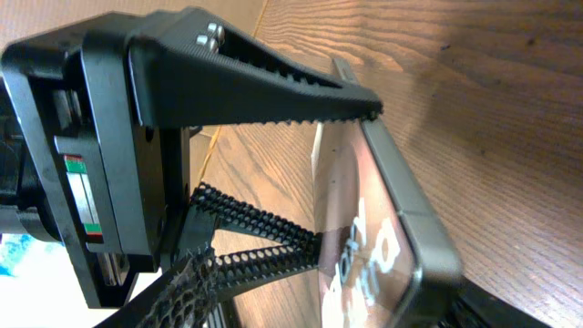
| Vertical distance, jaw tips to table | 144 mm |
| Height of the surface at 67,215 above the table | 207 mm |
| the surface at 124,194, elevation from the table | 195 mm |
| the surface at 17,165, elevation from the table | 223 mm |
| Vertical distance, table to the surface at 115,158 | 199 mm |
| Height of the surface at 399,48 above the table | 0 mm |
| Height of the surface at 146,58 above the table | 199 mm |
